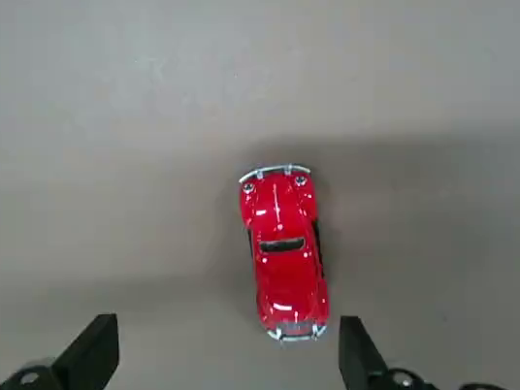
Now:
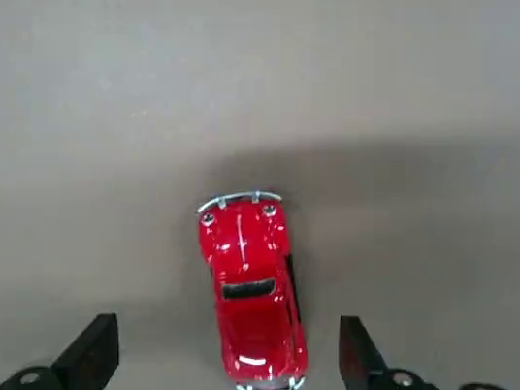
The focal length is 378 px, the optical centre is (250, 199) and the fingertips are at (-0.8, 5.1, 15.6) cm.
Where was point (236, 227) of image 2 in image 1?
[272, 194]
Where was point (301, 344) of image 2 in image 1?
[324, 296]
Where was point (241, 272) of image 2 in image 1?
[276, 231]
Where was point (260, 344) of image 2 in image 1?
[290, 293]
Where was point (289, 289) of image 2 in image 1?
[316, 250]
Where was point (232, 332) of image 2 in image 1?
[267, 281]
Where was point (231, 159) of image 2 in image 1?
[266, 145]
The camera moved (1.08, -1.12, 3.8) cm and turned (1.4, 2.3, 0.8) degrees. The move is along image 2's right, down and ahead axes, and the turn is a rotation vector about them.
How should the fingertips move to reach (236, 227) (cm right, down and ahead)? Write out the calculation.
In image 1: (272, 194)
Lens distortion: small
Corrected for the turn = (272, 194) rotated by (-1.4, -2.3, -0.8) degrees = (257, 203)
Disparity in y = 203 − 227 = -24 px
Pixels from centre = 203 − 199 = 4 px
Depth = (focal length × move down − pixels from centre × move ahead) / disparity = (378 × (-1.12) − 4 × 3.8) / (-24) = (-423.36 − 15.2) / (-24) = -438.56 / (-24) = 18.3 cm
Right of the camera = (x − centre x) × depth / focal length = (236 − 250) × 18.3 / 378 = -0.7 cm
Down from the camera = (y − centre y) × depth / focal length = (227 − 199) × 18.3 / 378 = 1.4 cm
Offset = (right, down, depth) − fingertips = (-0.7, 1.4, 18.3) − (-0.8, 5.1, 15.6) = (0.1, -3.7, 2.7) cm
Would closing now pinch that exact spot? no
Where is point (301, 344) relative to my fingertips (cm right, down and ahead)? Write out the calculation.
In image 1: (324, 296)
Lens distortion: small
Corrected for the turn = (324, 296) rotated by (-1.4, -2.3, -0.8) degrees = (310, 304)
Disparity in y = 304 − 344 = -40 px
Pixels from centre = 304 − 199 = 105 px
Depth = (focal length × move down − pixels from centre × move ahead) / disparity = (378 × (-1.12) − 105 × 3.8) / (-40) = (-423.36 − 399) / (-40) = -822.36 / (-40) = 20.6 cm
Right of the camera = (x − centre x) × depth / focal length = (301 − 250) × 20.6 / 378 = 2.8 cm
Down from the camera = (y − centre y) × depth / focal length = (344 − 199) × 20.6 / 378 = 7.9 cm
Offset = (right, down, depth) − fingertips = (2.8, 7.9, 20.6) − (-0.8, 5.1, 15.6) = (3.6, 2.8, 5.0) cm
Would closing now pinch that exact spot? no
